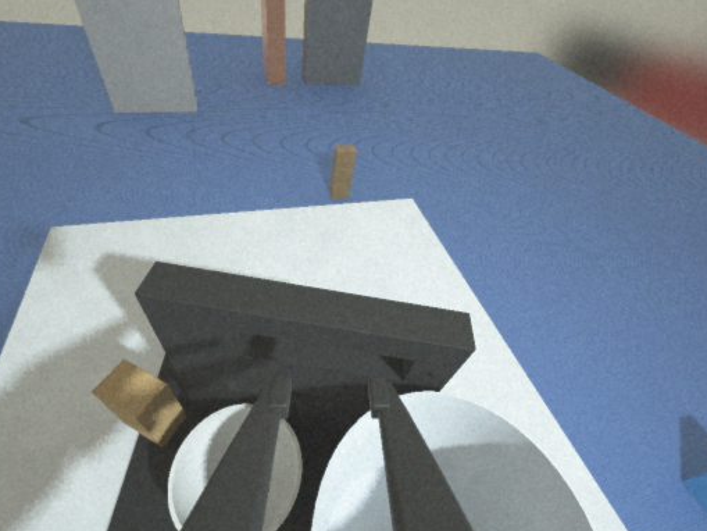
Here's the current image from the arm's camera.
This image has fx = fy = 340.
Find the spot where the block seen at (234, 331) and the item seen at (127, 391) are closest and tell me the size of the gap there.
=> 0.9 centimeters.
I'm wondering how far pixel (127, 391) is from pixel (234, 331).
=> 10.2 centimeters.
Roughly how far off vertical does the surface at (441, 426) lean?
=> 5°.
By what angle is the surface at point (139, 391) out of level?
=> 0°.
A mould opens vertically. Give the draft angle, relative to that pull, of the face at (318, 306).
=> 90°.
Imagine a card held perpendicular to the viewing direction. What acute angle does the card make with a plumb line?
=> 48°.
